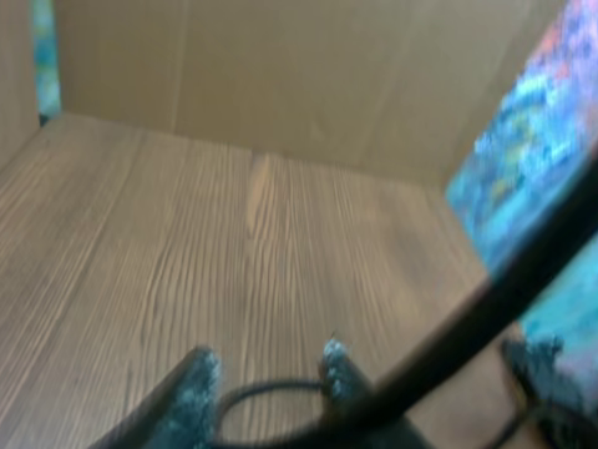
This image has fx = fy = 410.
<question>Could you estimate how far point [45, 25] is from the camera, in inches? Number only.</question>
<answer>24.8</answer>
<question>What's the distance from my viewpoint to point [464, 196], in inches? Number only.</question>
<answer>37.6</answer>
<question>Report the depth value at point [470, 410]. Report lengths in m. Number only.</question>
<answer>0.495</answer>
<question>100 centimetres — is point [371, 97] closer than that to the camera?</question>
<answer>yes</answer>
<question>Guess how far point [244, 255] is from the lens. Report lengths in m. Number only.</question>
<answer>0.585</answer>
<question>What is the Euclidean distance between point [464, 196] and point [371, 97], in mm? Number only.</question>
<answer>353</answer>
